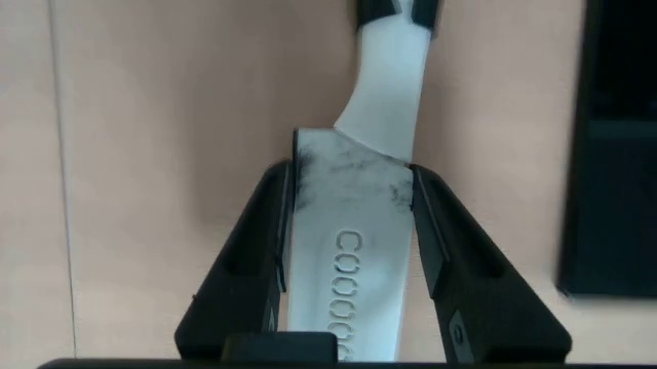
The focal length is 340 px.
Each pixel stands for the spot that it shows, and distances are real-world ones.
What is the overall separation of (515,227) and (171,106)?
17.5cm

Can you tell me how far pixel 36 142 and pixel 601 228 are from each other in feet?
0.897

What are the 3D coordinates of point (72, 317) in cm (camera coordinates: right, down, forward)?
(-12.5, 6.6, 16.2)

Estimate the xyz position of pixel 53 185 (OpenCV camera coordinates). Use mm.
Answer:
(-130, 1, 157)

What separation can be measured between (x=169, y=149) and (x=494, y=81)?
15.6cm

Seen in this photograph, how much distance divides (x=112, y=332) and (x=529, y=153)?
22.2 centimetres

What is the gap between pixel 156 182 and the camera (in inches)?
6.22

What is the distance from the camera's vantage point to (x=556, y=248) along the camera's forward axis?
0.165m

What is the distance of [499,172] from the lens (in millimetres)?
161

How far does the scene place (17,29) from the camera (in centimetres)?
15.2

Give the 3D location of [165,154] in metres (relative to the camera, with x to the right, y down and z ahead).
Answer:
(-0.076, -0.013, 0.157)

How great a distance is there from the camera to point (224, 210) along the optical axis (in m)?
0.159

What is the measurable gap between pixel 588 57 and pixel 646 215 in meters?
0.082

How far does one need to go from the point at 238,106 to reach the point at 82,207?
89mm

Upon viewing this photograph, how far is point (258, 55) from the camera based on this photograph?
0.508ft

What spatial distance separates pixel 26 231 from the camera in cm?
15.9

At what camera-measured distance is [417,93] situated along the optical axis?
14.4 cm

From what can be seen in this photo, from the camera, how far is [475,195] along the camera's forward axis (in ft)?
0.529
